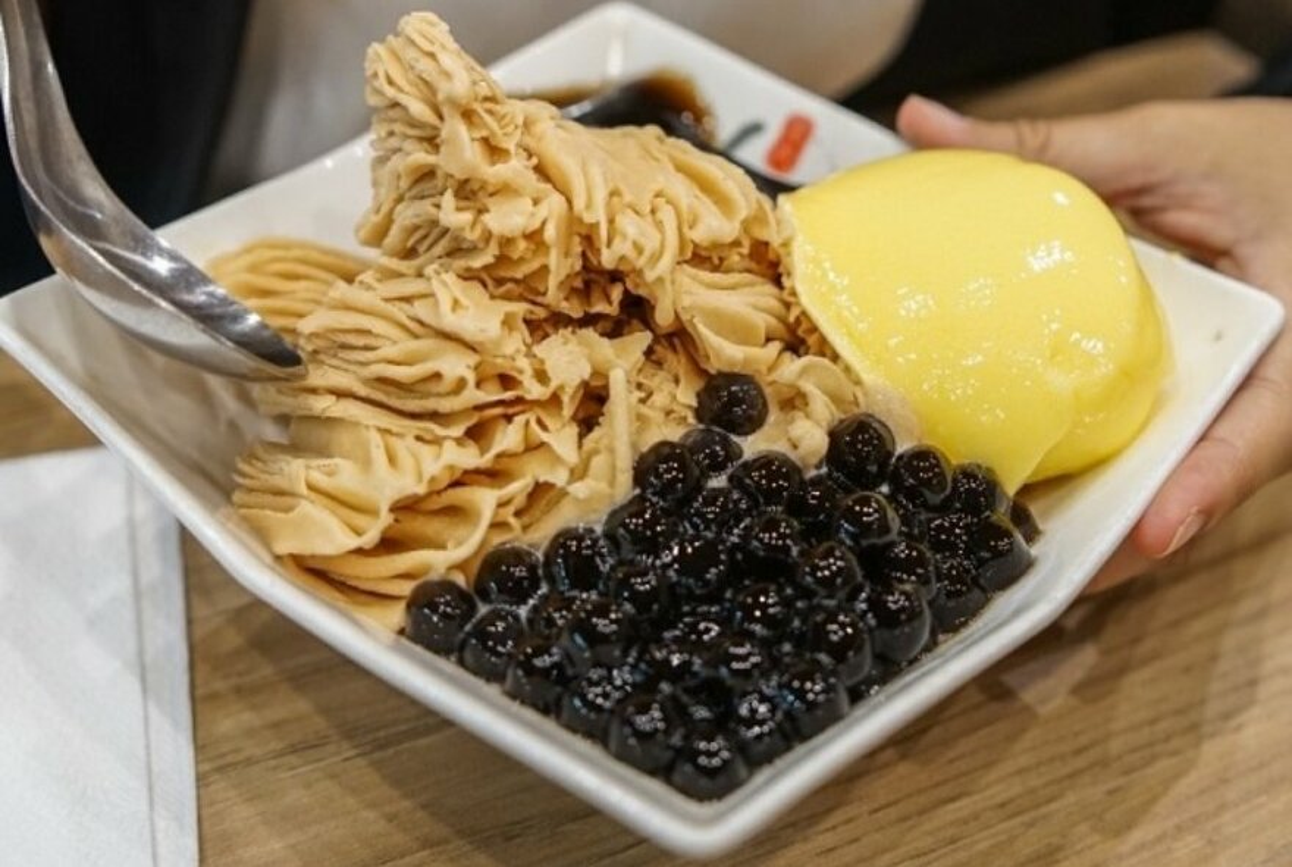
Now find how far the yellow pudding at (x=984, y=306) is from the boba pearl cluster at (x=736, y=594). No need to be exact. Answer in a sentence.
The 3D distance between the boba pearl cluster at (x=736, y=594) and the yellow pudding at (x=984, y=306) comes to 7 centimetres.
Give the true size of the yellow pudding at (x=984, y=306) along its longest axis. No need to be exact. Answer in a sentence.
The longest side of the yellow pudding at (x=984, y=306) is approximately 7 centimetres.
Tell me the actual length of the boba pearl cluster at (x=736, y=594). No need to be exact. Answer in a sentence.
The true length of the boba pearl cluster at (x=736, y=594), not its pixel size, is 10 centimetres.
